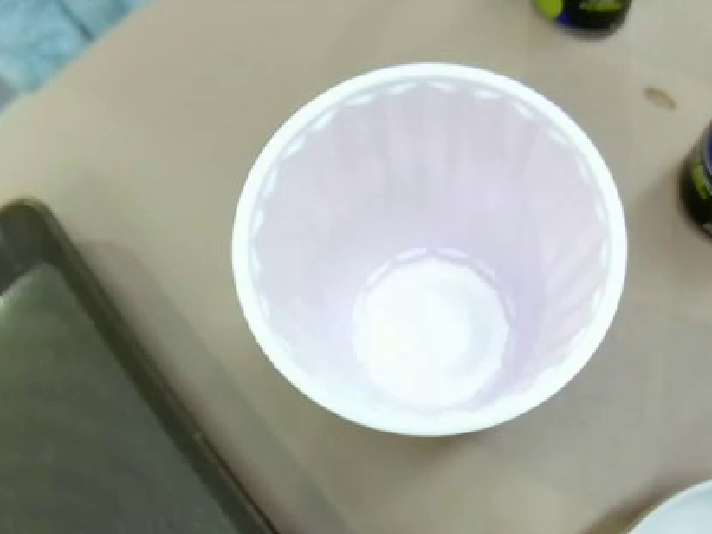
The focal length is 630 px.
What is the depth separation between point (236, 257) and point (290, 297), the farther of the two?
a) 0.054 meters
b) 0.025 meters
b
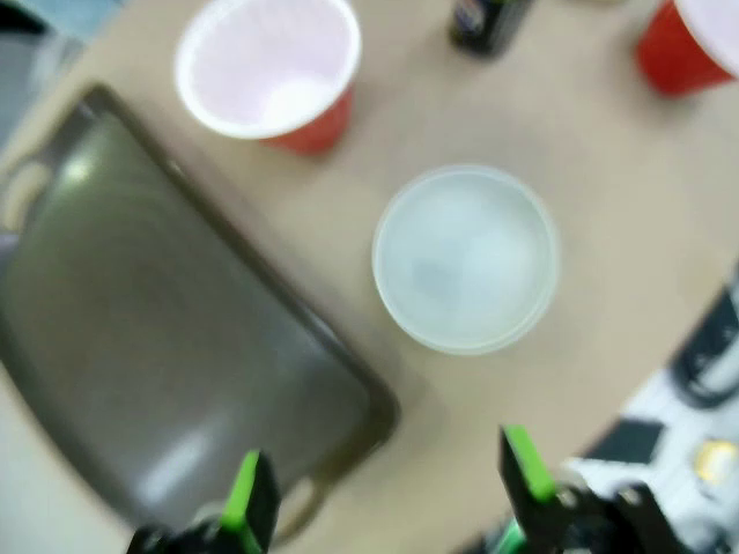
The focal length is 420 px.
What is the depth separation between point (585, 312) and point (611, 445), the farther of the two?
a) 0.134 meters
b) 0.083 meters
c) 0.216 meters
a
